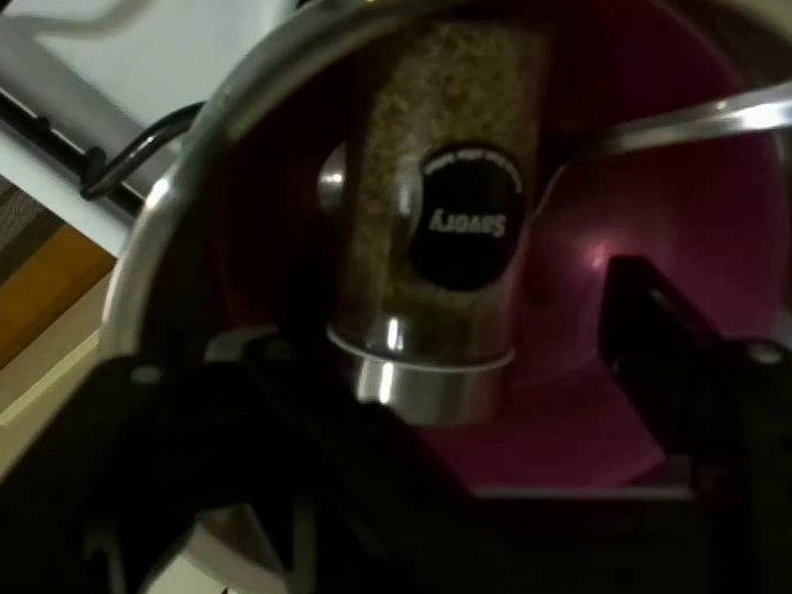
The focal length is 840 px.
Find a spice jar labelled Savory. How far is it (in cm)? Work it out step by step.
Pixel: (444, 133)
Endpoints: (346, 208), (524, 228)
Span in the image = √((524 - 346)² + (228 - 208)²) = 179 px
Actual span ≈ 3.9 cm
Depth = focal length · actual span / span in the image = 840 · 3.9 / 179 = 18.3 cm
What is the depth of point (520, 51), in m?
0.171
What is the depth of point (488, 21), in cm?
16.7
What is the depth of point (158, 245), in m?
0.153
